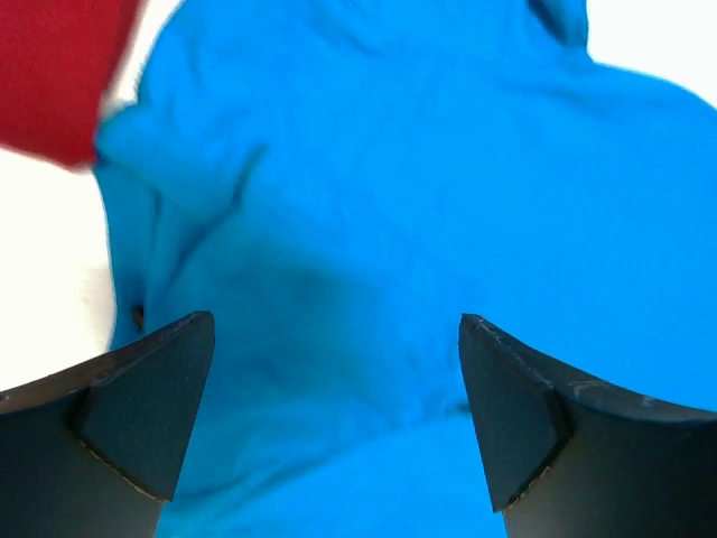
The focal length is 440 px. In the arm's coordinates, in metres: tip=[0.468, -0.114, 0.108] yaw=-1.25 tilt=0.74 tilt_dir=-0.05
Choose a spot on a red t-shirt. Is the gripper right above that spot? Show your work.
Red t-shirt: pixel (56, 67)
Spot straight below the gripper: (286, 271)
Gap right in the image ≈ -0.091 m
Gap up in the image ≈ 0.090 m
Image right, in the arm's axes = (cos(yaw), sin(yaw)) = (cos(-1.25), sin(-1.25)) = (0.315, -0.949)
Image up, in the arm's axes = (-sin(yaw), cos(yaw)) = (0.949, 0.315)
Move = gap right × image right + gap up × image up = -0.091 × (0.315, -0.949) + 0.090 × (0.949, 0.315) = (0.057, 0.115) m
Target = tip + move = (0.468, -0.114) + (0.057, 0.115) = (0.525, 0.001) m
Distance to move = √(0.057² + 0.115²) = 0.128 m
Lined up (within 0.02 m)? 0.128 ≥ 0.02, so no
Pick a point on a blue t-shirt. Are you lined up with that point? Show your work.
Blue t-shirt: pixel (392, 202)
Spot straight below the gripper: (286, 271)
Gap right in the image ≈ 0.059 m
Gap up in the image ≈ 0.036 m
Image right, in the arm's axes = (cos(yaw), sin(yaw)) = (cos(-1.25), sin(-1.25)) = (0.315, -0.949)
Image up, in the arm's axes = (-sin(yaw), cos(yaw)) = (0.949, 0.315)
Move = gap right × image right + gap up × image up = 0.059 × (0.315, -0.949) + 0.036 × (0.949, 0.315) = (0.053, -0.045) m
Target = tip + move = (0.468, -0.114) + (0.053, -0.045) = (0.521, -0.159) m
Distance to move = √(0.053² + (-0.045)²) = 0.070 m
Lined up (within 0.02 m)? 0.070 ≥ 0.02, so no
